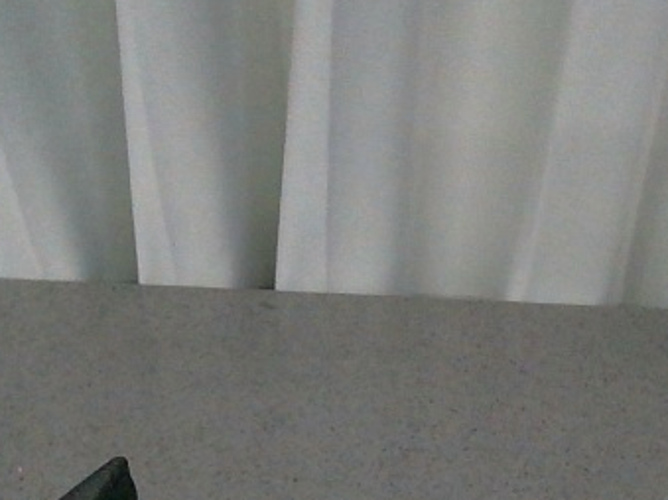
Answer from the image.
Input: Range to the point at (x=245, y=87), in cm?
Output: 65.6 cm
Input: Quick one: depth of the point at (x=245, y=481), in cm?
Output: 48.7 cm
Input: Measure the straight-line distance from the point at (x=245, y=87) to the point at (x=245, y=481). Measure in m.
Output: 0.324 m
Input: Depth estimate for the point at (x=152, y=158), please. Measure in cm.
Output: 65.6 cm
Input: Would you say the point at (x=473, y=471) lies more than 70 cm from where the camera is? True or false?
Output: false
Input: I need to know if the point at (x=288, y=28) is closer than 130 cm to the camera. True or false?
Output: true
